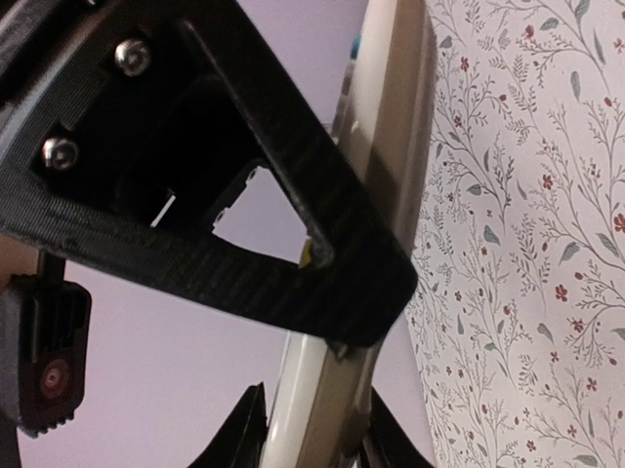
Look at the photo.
How distant is the surface at column 512, row 442 from the surface at column 205, row 329? Roughly is fine. Don't use digits. fifty-eight centimetres
How distant is the surface at column 468, row 271 from the surface at column 227, row 33? Roughly is fine. Don't use digits. forty-four centimetres
How distant is the surface at column 458, row 298 from the surface at column 498, row 344? Roughly is fine. Don't use digits. ten centimetres
Which is farther from the spot the photo was taken from, the surface at column 458, row 298 or the surface at column 512, row 442? the surface at column 458, row 298
From the camera's point of view, which is nearer: the surface at column 468, row 271 or the surface at column 498, row 344? the surface at column 498, row 344
Is the surface at column 504, row 41 further back in the scene than the surface at column 227, row 33? Reply YES or NO. YES
Check whether the distance from the camera to the surface at column 205, row 329 exceeds 30 centimetres. Reply YES or NO. YES
